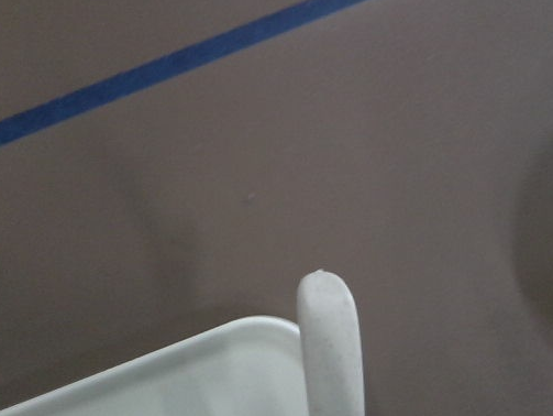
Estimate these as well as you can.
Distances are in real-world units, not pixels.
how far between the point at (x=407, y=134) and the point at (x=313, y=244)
0.066 meters or so.
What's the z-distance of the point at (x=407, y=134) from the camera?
0.232 meters.
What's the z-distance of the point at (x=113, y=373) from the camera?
Close to 0.218 meters.
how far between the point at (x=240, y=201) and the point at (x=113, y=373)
It's about 0.088 meters.
